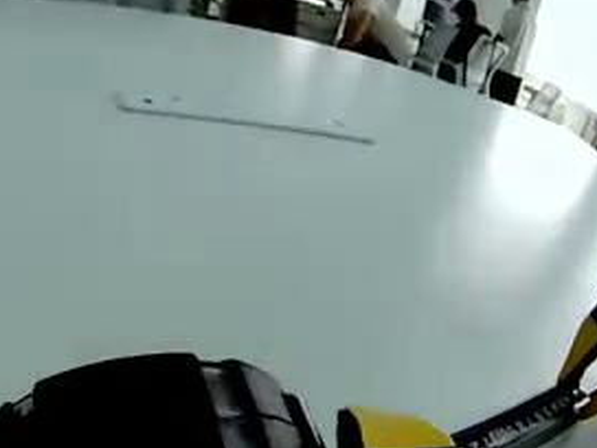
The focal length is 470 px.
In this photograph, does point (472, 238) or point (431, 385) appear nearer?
point (431, 385)

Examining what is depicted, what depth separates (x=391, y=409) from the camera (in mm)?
209

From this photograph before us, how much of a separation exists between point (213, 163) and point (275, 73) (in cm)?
34.5

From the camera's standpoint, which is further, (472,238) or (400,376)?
(472,238)

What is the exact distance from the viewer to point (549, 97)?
4.812m

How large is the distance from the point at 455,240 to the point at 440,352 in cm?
14.9

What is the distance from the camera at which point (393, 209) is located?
15.48 inches

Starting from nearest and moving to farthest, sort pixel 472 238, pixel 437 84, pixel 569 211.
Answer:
pixel 472 238, pixel 569 211, pixel 437 84

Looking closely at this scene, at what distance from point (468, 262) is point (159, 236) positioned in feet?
0.796

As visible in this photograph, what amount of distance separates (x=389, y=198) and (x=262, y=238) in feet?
0.527

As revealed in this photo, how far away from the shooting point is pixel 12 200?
0.232 m

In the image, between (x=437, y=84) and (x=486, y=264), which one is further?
(x=437, y=84)

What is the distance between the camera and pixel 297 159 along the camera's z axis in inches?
16.25

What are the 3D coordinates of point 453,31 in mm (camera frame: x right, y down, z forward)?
(1448, -1622, 3722)

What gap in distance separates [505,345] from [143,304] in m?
0.229

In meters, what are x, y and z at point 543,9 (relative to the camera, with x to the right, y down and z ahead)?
(3.424, -2.637, 5.095)

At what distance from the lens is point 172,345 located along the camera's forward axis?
196 millimetres

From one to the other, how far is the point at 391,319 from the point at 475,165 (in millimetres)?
405

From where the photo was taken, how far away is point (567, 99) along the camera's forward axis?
15.855 ft

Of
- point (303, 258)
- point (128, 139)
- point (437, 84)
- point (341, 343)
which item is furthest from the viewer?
point (437, 84)

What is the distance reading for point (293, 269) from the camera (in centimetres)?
27.4

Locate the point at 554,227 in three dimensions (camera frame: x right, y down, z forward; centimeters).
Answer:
(32.1, 1.0, 51.6)

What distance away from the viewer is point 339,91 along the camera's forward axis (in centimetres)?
68.3
